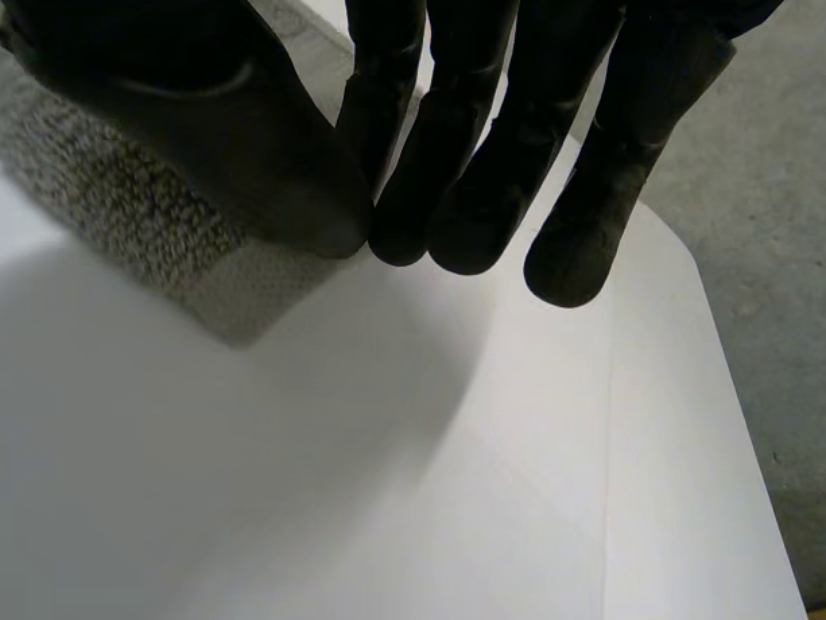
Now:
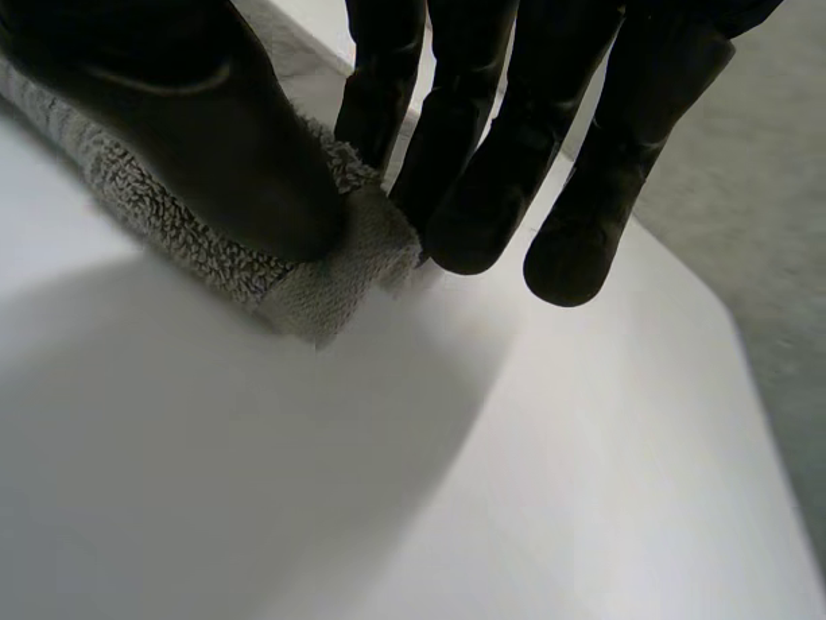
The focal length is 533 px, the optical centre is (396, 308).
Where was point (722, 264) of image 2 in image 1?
[690, 212]
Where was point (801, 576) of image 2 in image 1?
[754, 495]
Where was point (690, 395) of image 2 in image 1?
[664, 343]
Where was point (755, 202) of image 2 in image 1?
[722, 152]
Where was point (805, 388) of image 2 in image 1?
[759, 327]
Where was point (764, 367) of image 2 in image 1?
[724, 308]
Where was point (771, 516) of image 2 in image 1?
[732, 447]
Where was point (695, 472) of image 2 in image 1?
[671, 413]
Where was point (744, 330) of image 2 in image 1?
[707, 274]
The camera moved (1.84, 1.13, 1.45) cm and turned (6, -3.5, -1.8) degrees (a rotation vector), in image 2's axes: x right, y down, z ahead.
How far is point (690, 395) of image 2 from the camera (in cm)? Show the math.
In image 1: (664, 343)
Lens distortion: small
Without the rotation = (664, 343) rotated by (-6, 3.5, 1.8) degrees = (708, 411)
Disparity in x = 708 - 690 = 18 px
Pixels from centre = 708 - 396 = 312 px
Depth = (focal length · move right - pixels from centre · move ahead) / disparity = (533 · 1.84 - 312 · 1.45) / 18 = (980.72 - 452.4) / 18 = 528.32 / 18 = 29.4 cm
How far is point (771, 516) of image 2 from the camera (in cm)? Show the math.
In image 1: (732, 447)
Lens distortion: small
Without the rotation = (732, 447) rotated by (-6, 3.5, 1.8) degrees = (787, 528)
Disparity in x = 787 - 771 = 16 px
Pixels from centre = 787 - 396 = 391 px
Depth = (focal length · move right - pixels from centre · move ahead) / disparity = (533 · 1.84 - 391 · 1.45) / 16 = (980.72 - 566.95) / 16 = 413.77 / 16 = 25.9 cm
